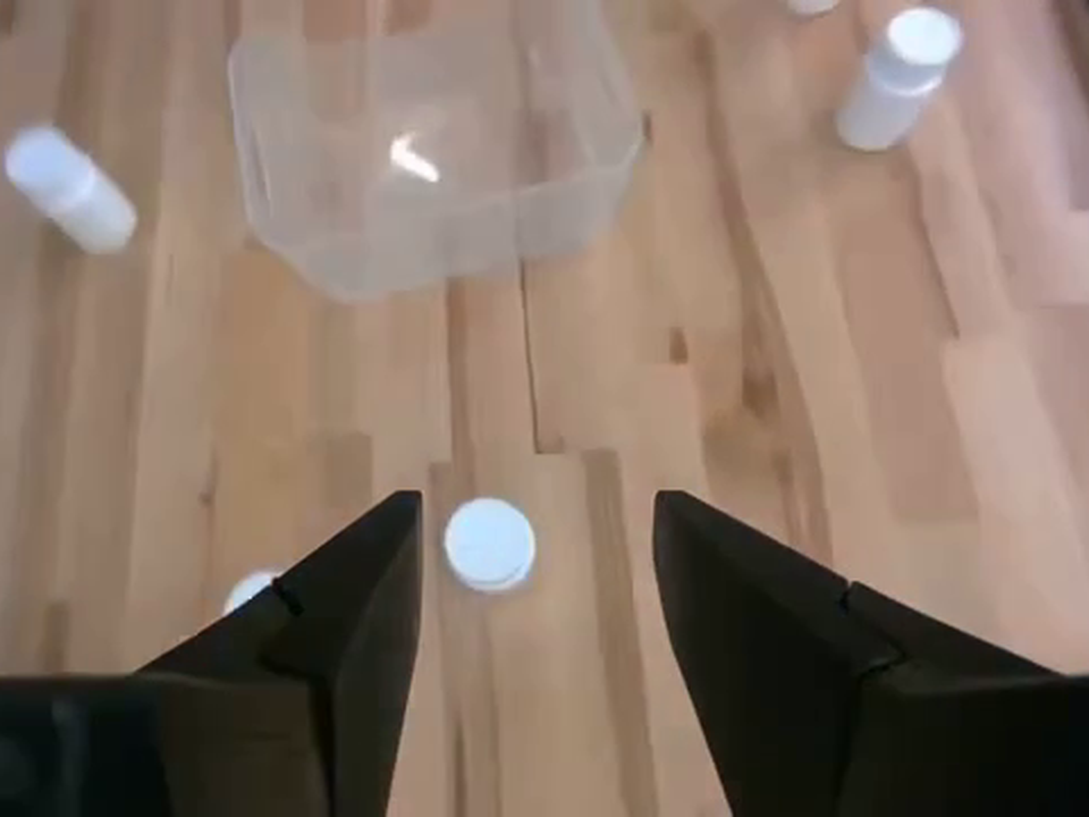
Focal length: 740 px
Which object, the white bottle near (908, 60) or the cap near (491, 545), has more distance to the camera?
white bottle
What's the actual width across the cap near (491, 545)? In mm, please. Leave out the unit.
38
